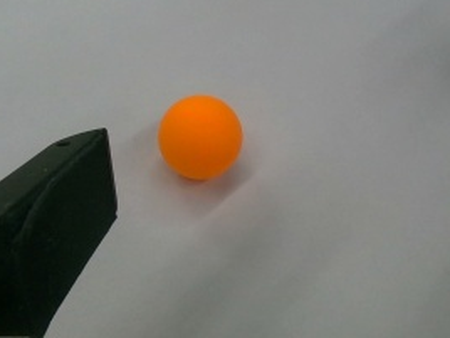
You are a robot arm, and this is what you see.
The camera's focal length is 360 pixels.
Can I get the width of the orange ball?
3.9 cm, roughly.

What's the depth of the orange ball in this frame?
16.3 cm from the camera.

